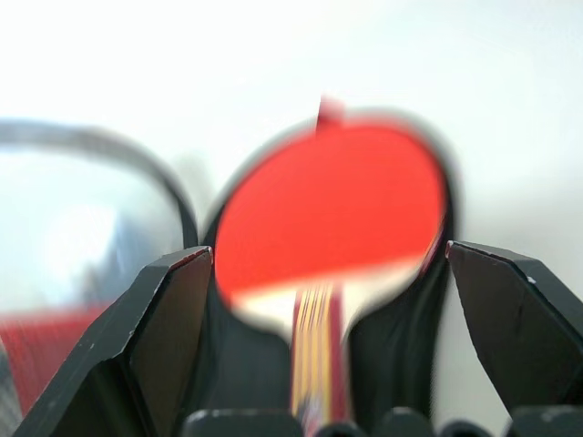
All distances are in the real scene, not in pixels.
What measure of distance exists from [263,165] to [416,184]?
0.122 m

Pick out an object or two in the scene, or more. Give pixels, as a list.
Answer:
- paddle (337, 209)

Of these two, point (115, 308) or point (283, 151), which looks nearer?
point (115, 308)

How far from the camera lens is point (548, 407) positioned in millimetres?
65

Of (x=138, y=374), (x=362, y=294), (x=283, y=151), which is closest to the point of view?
(x=138, y=374)

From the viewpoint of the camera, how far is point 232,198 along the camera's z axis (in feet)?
0.906

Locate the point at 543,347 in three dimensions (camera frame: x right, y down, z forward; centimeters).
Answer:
(4.8, 2.4, 6.6)

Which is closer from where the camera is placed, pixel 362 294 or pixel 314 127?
pixel 362 294

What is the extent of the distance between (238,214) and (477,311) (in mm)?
197

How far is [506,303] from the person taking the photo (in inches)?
3.01

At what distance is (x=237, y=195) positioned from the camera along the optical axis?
0.901ft

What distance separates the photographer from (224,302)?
0.210m

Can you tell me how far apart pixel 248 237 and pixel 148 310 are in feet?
0.600

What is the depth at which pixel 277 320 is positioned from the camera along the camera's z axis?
0.180 metres

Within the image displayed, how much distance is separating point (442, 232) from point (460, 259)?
4.52 inches

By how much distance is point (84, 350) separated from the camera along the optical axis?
0.060 m

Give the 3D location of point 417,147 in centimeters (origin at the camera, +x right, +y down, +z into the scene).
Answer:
(8.0, -4.3, 22.0)

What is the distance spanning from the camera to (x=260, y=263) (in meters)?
0.228
